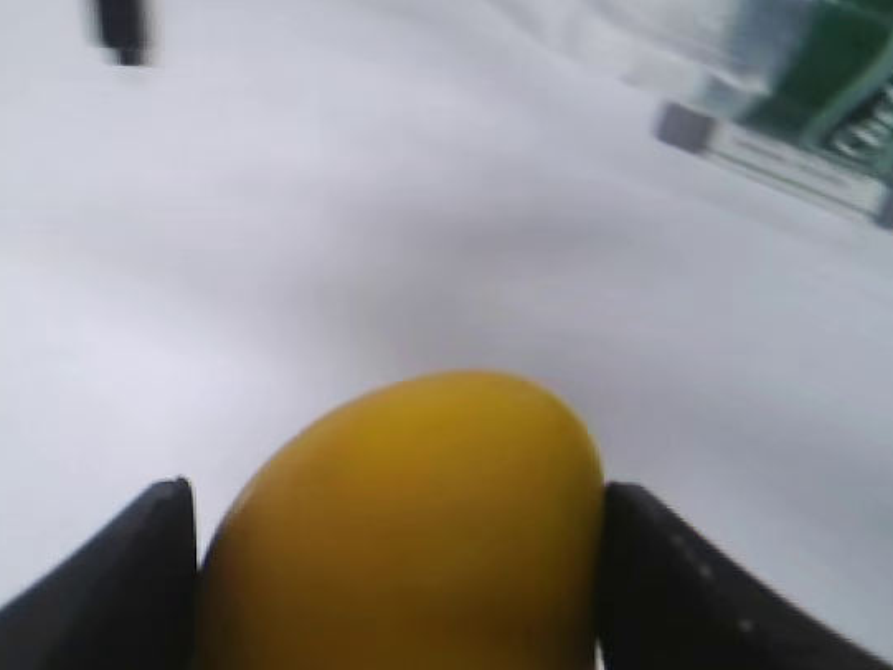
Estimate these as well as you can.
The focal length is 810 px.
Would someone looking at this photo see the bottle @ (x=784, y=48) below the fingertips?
No
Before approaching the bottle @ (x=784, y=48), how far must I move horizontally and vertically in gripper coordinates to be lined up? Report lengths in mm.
Right 76 mm, up 69 mm
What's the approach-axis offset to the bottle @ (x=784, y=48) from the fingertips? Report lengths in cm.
About 6.9 cm
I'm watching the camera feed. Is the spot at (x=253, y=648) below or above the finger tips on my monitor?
Below
